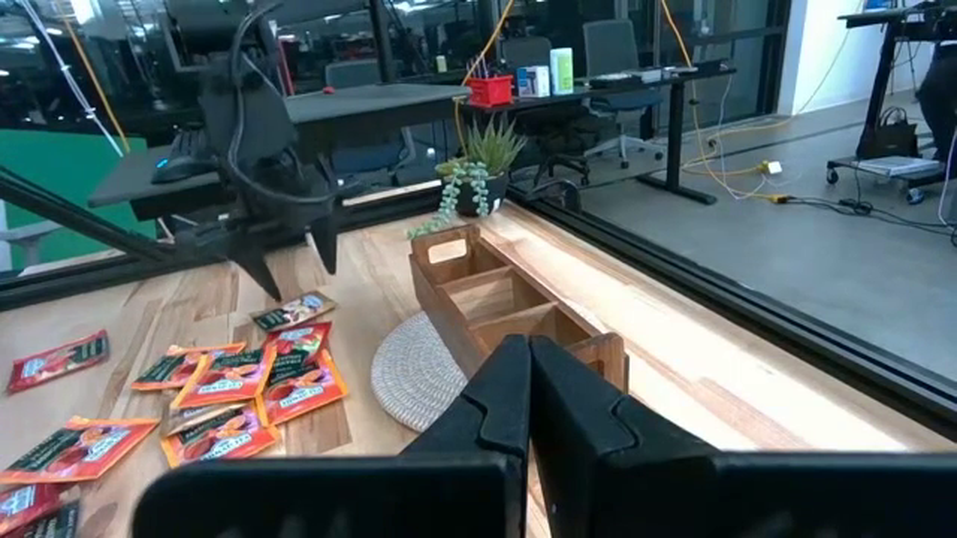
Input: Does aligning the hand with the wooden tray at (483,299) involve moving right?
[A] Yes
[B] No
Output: [B] No
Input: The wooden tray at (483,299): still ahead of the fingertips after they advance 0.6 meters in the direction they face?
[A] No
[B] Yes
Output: [A] No
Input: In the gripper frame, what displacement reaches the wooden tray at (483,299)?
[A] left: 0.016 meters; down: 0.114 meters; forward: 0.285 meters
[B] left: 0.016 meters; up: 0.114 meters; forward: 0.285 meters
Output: [A] left: 0.016 meters; down: 0.114 meters; forward: 0.285 meters
